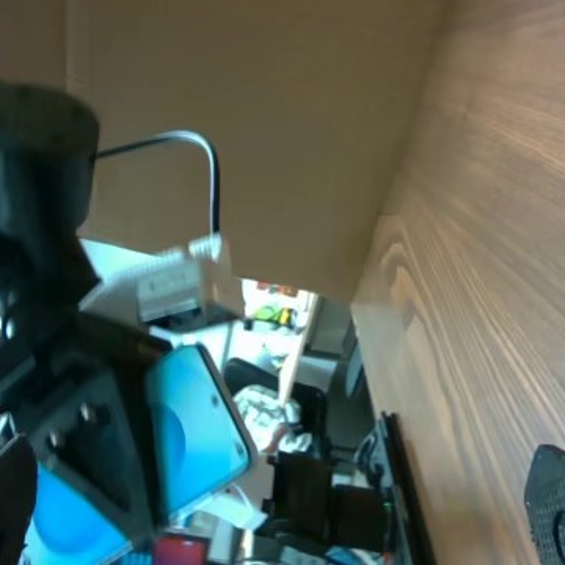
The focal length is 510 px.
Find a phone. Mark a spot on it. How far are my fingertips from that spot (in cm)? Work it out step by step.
Where the fingertips would meet: at (281, 468), depth ≈ 9.5 cm
Phone: at (204, 448), depth ≈ 22.4 cm
Forward = object depth - fingertip depth = 22.4 - 9.5 = 12.9 cm
Right of the fingertips ≈ -3.4 cm
Down from the fingertips ≈ 3.9 cm
Total distance = √(forward² + right² + down²) = √(12.9² + (-3.4)² + 3.9²) = 13.9 cm
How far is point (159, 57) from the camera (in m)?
0.85
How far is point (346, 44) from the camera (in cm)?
80.7
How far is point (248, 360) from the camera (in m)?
2.70
